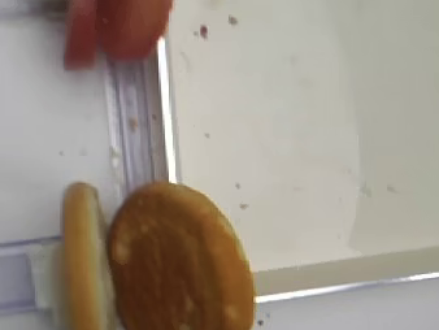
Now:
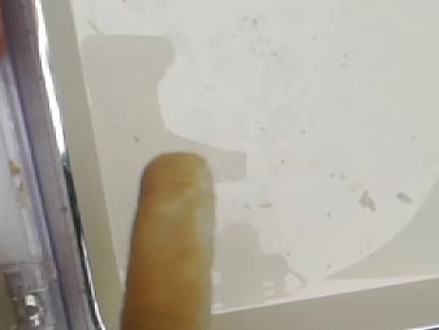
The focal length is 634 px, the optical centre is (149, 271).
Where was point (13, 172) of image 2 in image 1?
[113, 155]
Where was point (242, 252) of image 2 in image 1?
[276, 226]
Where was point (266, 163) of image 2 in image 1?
[296, 159]
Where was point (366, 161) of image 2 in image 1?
[364, 163]
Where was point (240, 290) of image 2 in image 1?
[273, 256]
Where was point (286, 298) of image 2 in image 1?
[306, 264]
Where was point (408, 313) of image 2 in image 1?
[397, 273]
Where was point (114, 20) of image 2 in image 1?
[197, 49]
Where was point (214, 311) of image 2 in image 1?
[254, 272]
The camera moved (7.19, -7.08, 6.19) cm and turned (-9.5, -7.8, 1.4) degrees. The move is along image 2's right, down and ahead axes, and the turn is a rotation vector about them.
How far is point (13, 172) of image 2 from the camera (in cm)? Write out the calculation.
Same point in image 1: (113, 155)
Lens distortion: small
Corrected for the turn = (113, 155) rotated by (9.5, 7.8, -1.4) degrees = (196, 41)
Shift in x = 196 - 13 = 183 px
Pixels from centre = 196 - 149 = 47 px
Depth = (focal length * move right - pixels from centre * move ahead) / shift = (634 * 7.19 - 47 * 6.19) / 183 = (4558.46 - 290.93) / 183 = 4267.53 / 183 = 23.3 cm
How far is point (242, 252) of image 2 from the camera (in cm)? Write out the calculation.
Same point in image 1: (276, 226)
Lens distortion: small
Corrected for the turn = (276, 226) rotated by (9.5, 7.8, -1.4) degrees = (371, 110)
Shift in y = 110 - 252 = -142 px
Pixels from centre = 110 - 271 = -161 px
Depth = (focal length * move down - pixels from centre * move ahead) / shift = (634 * (-7.08) - (-161) * 6.19) / (-142) = (-4488.72 - (-996.59)) / (-142) = -3492.13 / (-142) = 24.6 cm
